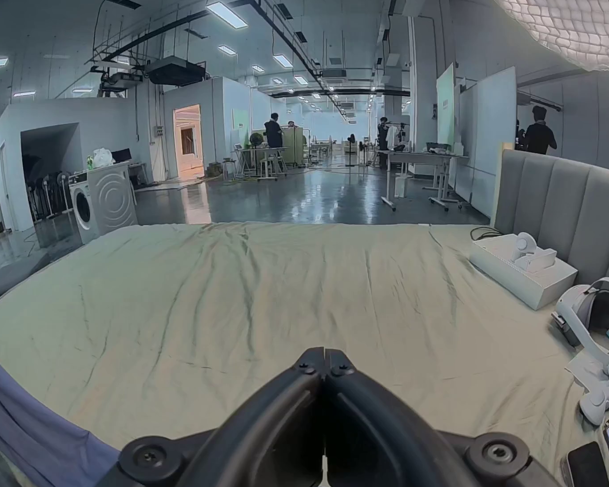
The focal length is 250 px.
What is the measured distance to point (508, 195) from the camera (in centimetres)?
78.4

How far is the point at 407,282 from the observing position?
1.937 ft

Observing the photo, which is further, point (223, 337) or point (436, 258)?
point (436, 258)

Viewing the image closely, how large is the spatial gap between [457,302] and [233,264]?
0.607m

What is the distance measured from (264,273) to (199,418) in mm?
426

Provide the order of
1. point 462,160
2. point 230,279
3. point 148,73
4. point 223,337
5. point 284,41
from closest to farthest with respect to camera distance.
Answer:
point 223,337
point 230,279
point 462,160
point 148,73
point 284,41

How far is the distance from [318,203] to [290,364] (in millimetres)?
3219

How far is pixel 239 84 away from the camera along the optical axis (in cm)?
653.7

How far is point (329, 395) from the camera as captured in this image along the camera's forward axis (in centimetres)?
7.9

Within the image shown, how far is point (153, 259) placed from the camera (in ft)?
2.576

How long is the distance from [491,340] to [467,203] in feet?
11.799

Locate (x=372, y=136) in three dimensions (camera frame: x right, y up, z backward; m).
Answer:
(1.787, 2.846, -6.188)

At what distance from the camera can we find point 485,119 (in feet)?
7.764

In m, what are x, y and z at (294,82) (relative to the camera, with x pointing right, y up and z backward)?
(-0.374, 4.834, -6.627)

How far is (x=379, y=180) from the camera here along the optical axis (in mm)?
5083

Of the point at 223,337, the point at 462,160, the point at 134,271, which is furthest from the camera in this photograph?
the point at 462,160

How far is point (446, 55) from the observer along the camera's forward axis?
4.174 m

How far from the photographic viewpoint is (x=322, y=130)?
6503 millimetres

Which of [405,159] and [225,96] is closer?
[405,159]

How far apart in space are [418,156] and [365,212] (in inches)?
40.41

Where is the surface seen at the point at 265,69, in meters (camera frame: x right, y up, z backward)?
(-1.272, 5.366, -6.580)

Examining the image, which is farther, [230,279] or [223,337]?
[230,279]

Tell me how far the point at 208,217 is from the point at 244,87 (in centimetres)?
562.7
